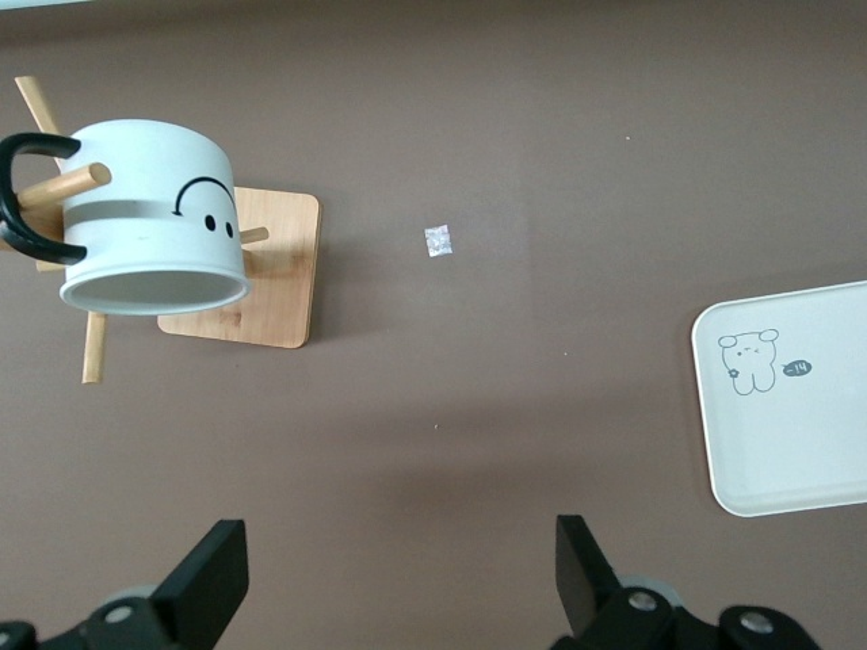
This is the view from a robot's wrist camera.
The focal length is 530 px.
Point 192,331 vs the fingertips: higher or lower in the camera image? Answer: higher
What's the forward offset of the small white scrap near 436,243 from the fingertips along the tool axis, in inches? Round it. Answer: 15 inches
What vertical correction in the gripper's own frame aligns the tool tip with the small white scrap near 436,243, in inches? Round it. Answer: 5 inches up
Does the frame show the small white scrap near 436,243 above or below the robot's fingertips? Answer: above
